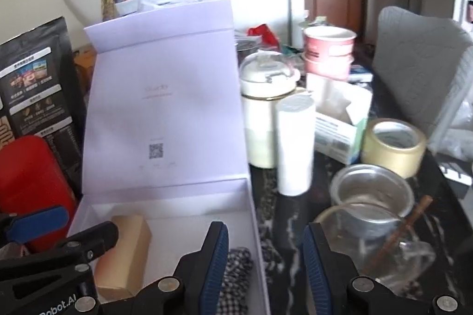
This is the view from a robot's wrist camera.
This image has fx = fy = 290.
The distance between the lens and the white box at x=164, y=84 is 361 millimeters.
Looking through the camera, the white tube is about 315 millimeters away.
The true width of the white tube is 46 millimeters.
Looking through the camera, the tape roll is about 435 millimeters away.
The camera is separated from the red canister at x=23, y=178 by 222 millimeters.
